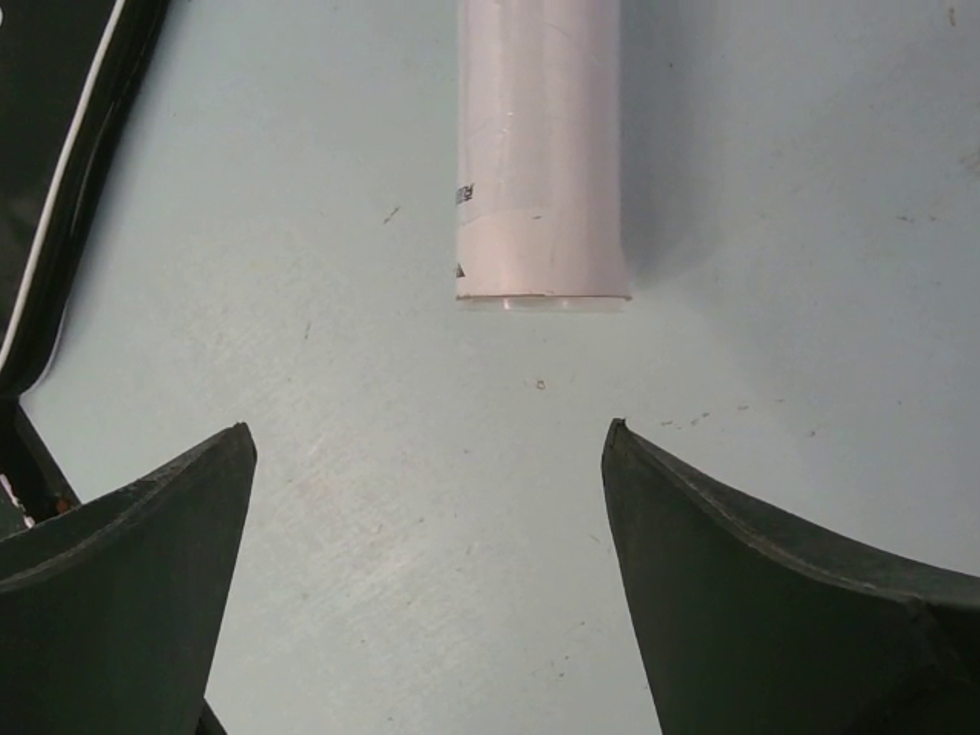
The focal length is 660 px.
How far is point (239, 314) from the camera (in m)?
0.33
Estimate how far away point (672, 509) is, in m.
0.11
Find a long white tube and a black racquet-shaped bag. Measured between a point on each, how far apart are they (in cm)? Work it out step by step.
Long white tube: at (538, 198), depth ≈ 23.2 cm
Black racquet-shaped bag: at (23, 69), depth ≈ 32.4 cm
Difference across the image ≈ 25.6 cm
Depth difference = 32.4 - 23.2 = 9.2 cm
Distance = sqrt(difference across the image^2 + depth difference^2) = sqrt(25.6^2 + 9.2^2) = 27.2 cm
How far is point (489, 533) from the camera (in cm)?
31.1
